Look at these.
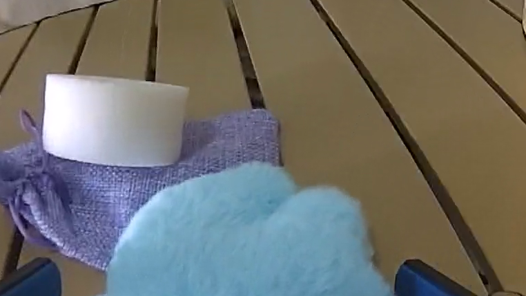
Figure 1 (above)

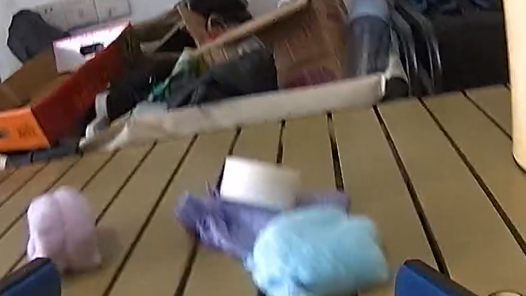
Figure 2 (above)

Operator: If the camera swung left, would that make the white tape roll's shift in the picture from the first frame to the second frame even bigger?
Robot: yes
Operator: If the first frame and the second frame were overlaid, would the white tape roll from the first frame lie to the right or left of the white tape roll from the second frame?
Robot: left
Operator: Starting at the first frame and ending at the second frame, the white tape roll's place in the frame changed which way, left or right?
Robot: right
